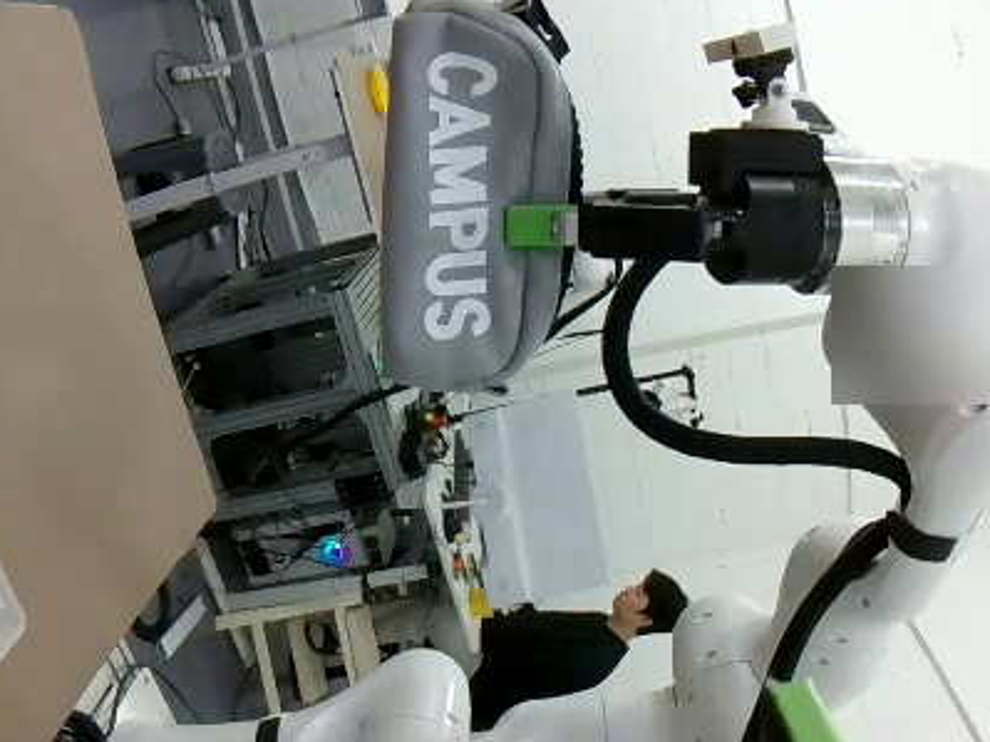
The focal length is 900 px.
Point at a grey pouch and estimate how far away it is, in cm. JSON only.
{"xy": [480, 102], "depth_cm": 46.5}
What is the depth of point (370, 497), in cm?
263.8
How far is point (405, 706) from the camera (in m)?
0.84
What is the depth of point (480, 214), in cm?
49.7
